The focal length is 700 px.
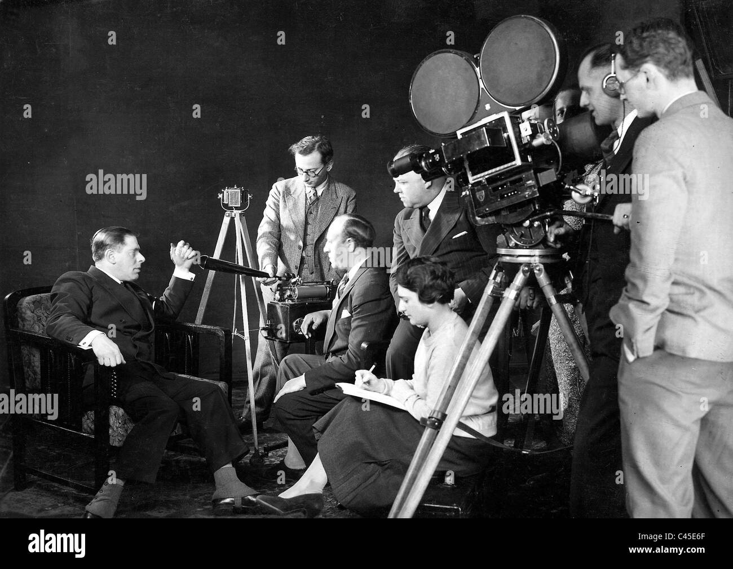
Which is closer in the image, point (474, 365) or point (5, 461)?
point (474, 365)

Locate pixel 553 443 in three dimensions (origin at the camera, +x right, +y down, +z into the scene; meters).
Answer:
(1.02, 0.87, 3.81)

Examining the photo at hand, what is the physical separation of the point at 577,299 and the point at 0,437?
329 cm

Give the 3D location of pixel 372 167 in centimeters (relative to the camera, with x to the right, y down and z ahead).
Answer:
(5, -91, 541)

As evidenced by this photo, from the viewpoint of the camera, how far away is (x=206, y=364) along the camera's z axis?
5383 mm

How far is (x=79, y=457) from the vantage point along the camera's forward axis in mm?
3775

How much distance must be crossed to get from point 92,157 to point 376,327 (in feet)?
7.20

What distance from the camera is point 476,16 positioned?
4570 mm

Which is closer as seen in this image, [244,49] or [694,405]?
[694,405]

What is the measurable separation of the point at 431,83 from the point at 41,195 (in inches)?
100

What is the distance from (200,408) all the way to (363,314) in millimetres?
914

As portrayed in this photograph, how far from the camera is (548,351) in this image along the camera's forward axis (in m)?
4.05

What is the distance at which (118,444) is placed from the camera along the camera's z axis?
3.44 metres

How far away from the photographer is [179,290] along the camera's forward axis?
377cm

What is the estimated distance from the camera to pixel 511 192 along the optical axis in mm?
2426

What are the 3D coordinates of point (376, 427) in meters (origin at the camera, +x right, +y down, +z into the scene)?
(0.04, 0.59, 2.89)

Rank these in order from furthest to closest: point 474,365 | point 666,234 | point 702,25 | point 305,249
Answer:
point 305,249 → point 702,25 → point 474,365 → point 666,234

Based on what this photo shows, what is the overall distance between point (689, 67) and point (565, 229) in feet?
2.09

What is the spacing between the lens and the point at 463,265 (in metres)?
3.30

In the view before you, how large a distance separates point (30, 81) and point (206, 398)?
2080 millimetres

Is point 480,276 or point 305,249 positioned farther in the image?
point 305,249

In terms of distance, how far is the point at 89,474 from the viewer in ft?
11.6

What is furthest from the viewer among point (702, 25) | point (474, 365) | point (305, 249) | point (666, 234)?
point (305, 249)
